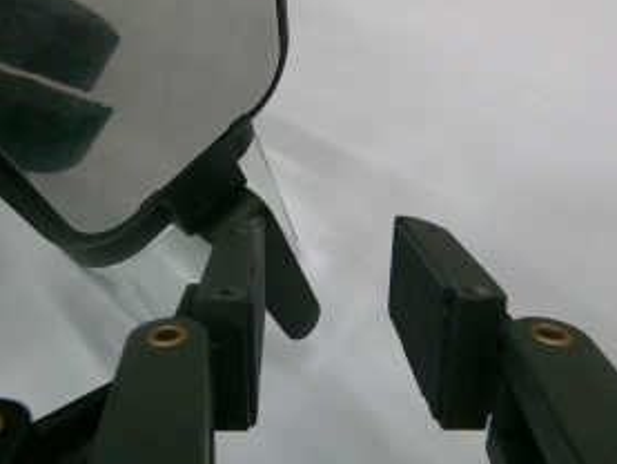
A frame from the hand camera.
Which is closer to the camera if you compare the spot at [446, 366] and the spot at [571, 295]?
the spot at [446, 366]
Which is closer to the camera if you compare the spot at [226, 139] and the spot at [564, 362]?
the spot at [564, 362]
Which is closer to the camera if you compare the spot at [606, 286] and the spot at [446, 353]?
the spot at [446, 353]
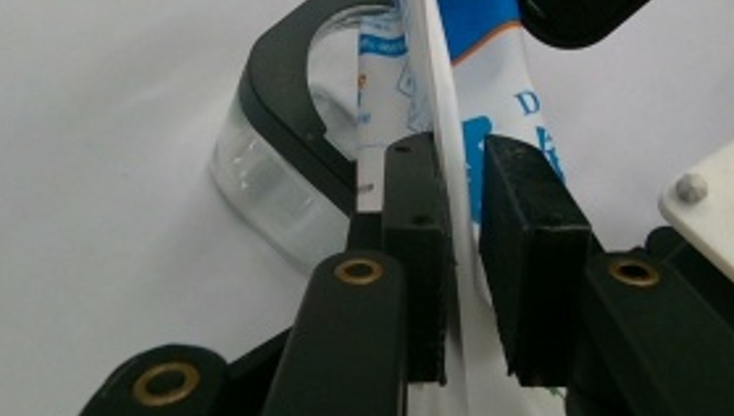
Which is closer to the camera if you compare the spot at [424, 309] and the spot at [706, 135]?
the spot at [424, 309]
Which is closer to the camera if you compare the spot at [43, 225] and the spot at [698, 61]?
the spot at [43, 225]
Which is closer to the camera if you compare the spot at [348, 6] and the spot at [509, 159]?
the spot at [509, 159]
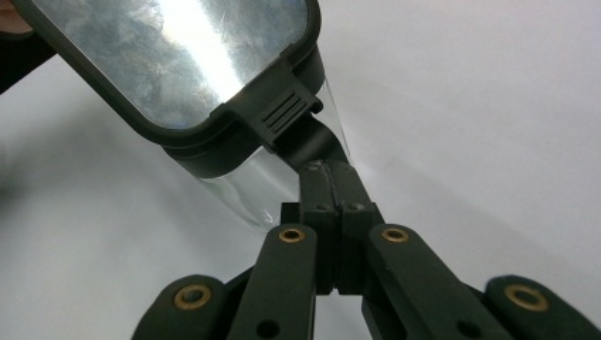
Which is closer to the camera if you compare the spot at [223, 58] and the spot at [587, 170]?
the spot at [223, 58]
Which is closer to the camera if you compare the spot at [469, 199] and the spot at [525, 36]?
the spot at [469, 199]
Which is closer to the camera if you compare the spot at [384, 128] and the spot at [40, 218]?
the spot at [384, 128]
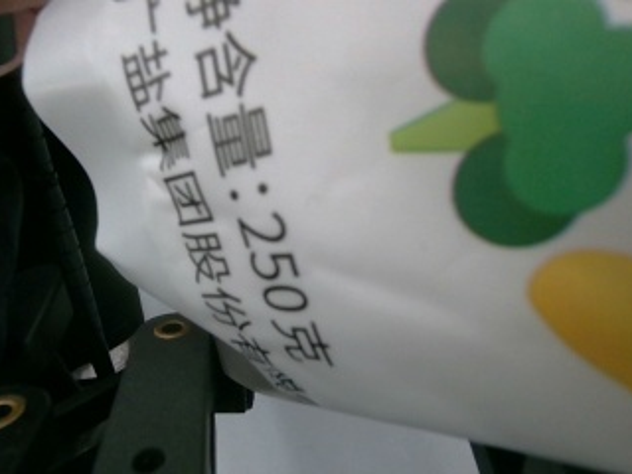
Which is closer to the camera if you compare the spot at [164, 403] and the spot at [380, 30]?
the spot at [380, 30]
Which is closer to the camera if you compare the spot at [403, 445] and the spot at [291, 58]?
the spot at [291, 58]
